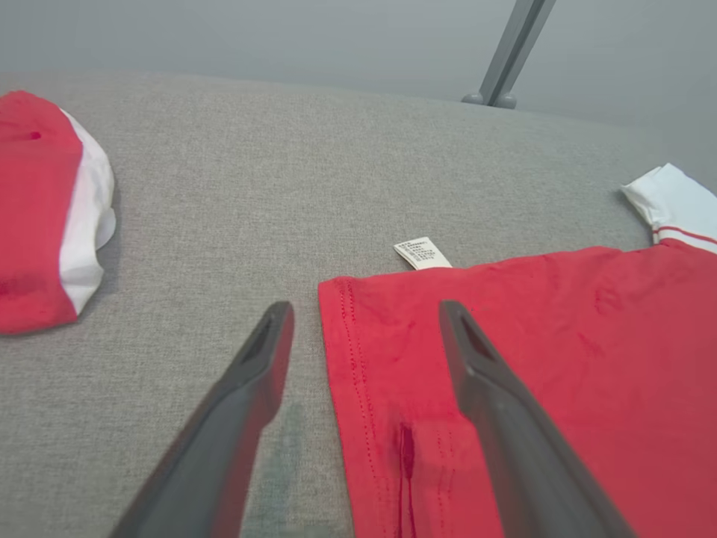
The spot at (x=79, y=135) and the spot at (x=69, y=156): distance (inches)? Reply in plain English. From the spot at (x=79, y=135) to the spot at (x=69, y=156) it is 1.2 in.
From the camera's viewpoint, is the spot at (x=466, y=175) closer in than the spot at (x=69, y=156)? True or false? False
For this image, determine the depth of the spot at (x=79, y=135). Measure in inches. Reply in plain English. From the viewpoint of this photo, the spot at (x=79, y=135) is 9.0 in away.
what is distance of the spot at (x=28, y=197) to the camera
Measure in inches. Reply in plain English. The range from the camera to the spot at (x=28, y=197) is 7.1 in.
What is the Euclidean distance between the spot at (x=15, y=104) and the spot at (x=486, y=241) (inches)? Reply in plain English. From the spot at (x=15, y=104) to the spot at (x=486, y=241) it is 12.3 in.
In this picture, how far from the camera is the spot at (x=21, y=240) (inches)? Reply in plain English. The distance from the camera to the spot at (x=21, y=240) is 6.6 in.
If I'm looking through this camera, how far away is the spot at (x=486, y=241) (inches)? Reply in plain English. The distance from the camera to the spot at (x=486, y=241) is 9.5 in.
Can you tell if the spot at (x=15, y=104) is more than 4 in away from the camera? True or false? True
